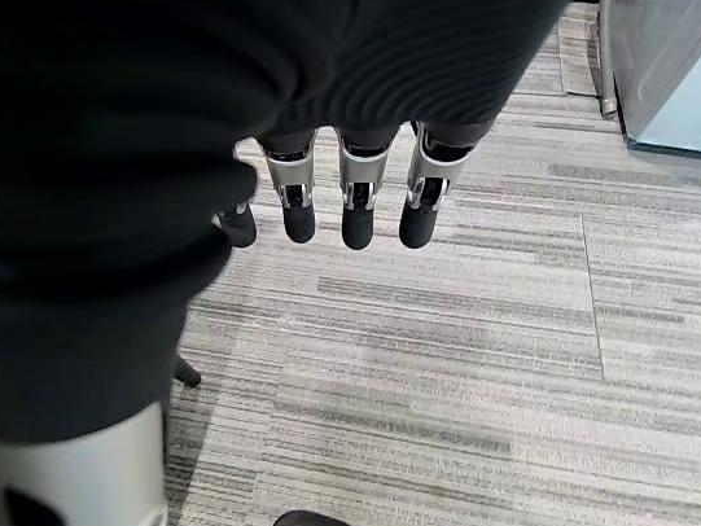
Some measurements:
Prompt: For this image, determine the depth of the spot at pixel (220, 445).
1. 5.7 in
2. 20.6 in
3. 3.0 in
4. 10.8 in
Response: 2

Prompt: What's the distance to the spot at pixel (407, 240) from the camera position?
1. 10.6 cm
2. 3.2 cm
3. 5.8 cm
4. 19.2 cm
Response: 4

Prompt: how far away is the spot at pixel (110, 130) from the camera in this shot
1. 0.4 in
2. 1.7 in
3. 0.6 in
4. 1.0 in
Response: 2

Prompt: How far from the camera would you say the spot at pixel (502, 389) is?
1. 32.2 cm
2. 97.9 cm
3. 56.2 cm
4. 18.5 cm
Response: 3

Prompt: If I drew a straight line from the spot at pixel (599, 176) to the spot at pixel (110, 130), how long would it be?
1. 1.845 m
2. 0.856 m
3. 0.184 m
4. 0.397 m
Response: 2

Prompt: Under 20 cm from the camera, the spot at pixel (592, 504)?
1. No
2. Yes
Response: 1

